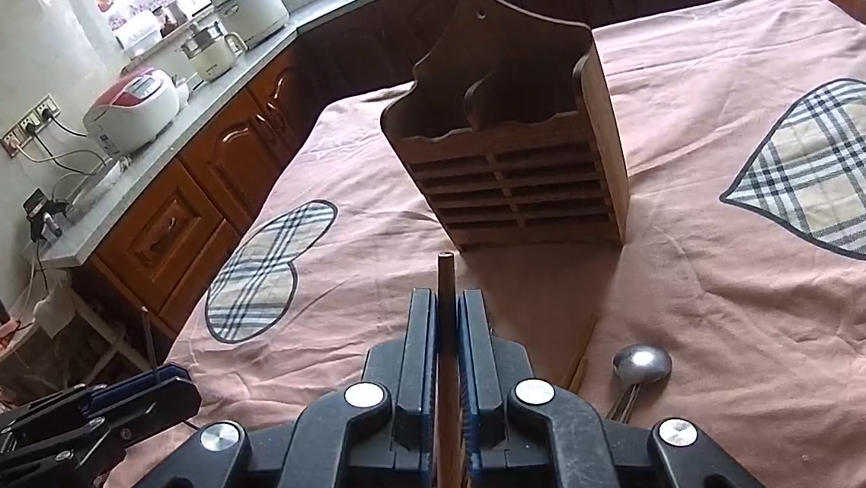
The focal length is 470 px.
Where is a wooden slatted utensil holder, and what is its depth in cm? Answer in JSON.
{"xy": [505, 127], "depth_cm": 28.7}
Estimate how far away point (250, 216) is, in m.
1.30
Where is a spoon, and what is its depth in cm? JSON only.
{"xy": [640, 364], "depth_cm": 23.2}
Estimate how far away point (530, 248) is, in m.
0.35
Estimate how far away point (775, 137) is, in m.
0.31
